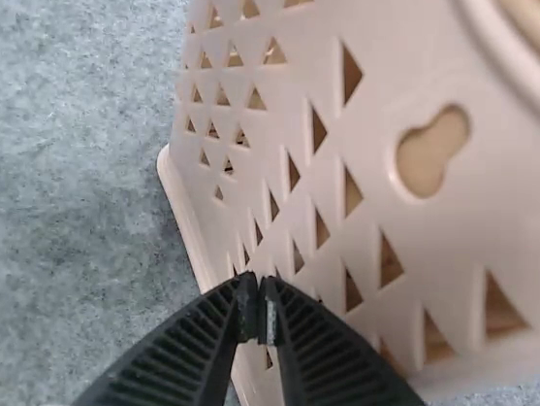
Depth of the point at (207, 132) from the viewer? It's roughly 162 mm from the lens.
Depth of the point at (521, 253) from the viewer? It's roughly 63 mm from the lens.
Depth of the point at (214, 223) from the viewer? It's roughly 177 mm from the lens.
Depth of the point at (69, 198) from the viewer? It's roughly 198 mm from the lens.
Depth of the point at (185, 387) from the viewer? It's roughly 84 mm from the lens.
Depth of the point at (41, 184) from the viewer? It's roughly 199 mm from the lens.
